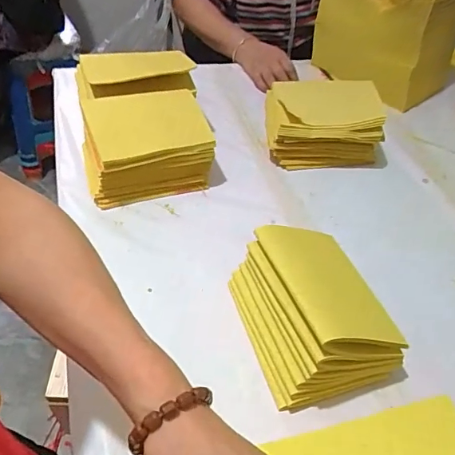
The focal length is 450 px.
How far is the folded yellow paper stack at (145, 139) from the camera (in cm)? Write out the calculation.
Edge pixels: (144, 52), (144, 200)
Real size ≈ 21.9 cm
Size in the image = 200 − 52 = 148 px
Distance = focal length × real size / size in the image = 450 × 21.9 / 148 = 66.6 cm
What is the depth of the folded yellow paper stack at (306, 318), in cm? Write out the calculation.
Edge pixels: (268, 224), (339, 395)
Real size ≈ 19.3 cm
Size in the image = √((339 − 268)² + (395 − 224)²) = 185 px
Distance = focal length × real size / size in the image = 450 × 19.3 / 185 = 46.9 cm
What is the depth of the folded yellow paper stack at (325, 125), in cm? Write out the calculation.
Edge pixels: (265, 123), (384, 123)
Real size ≈ 19.2 cm
Size in the image = 384 − 265 = 119 px
Distance = focal length × real size / size in the image = 450 × 19.2 / 119 = 72.6 cm
